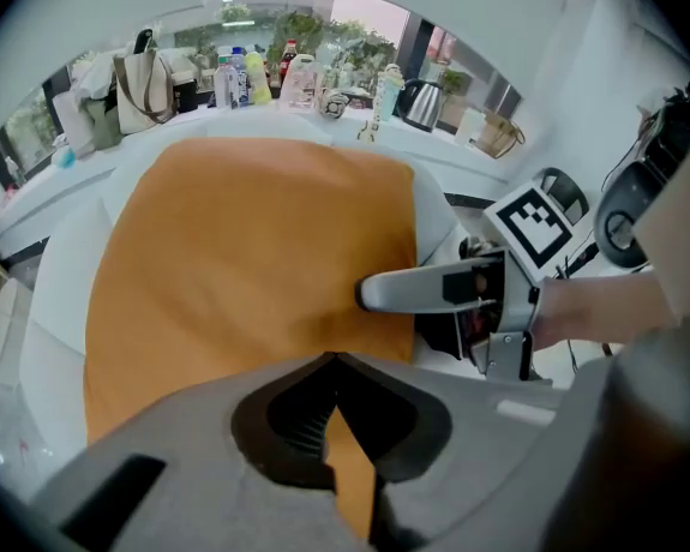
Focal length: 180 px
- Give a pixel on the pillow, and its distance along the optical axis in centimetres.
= (251, 250), 13.1 cm
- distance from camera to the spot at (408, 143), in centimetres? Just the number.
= 63.2
